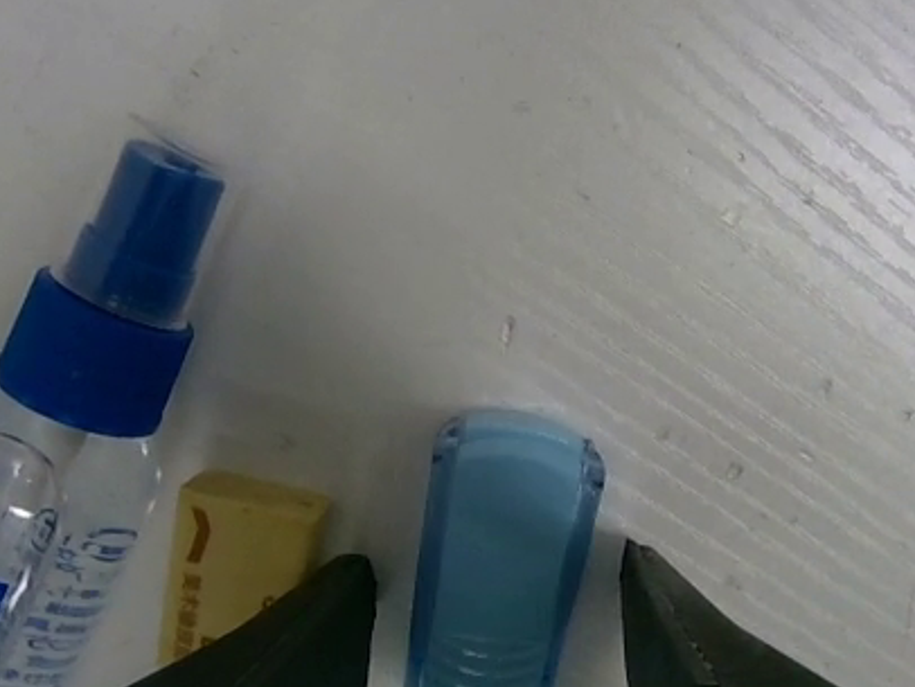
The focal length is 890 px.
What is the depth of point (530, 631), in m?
0.141
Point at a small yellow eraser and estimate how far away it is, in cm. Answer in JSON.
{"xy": [219, 559], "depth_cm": 13.7}
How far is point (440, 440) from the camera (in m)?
0.142
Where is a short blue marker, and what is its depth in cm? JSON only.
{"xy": [490, 652], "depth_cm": 13.9}
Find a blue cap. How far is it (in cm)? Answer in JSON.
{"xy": [95, 352], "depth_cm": 11.7}
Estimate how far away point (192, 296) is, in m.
0.139
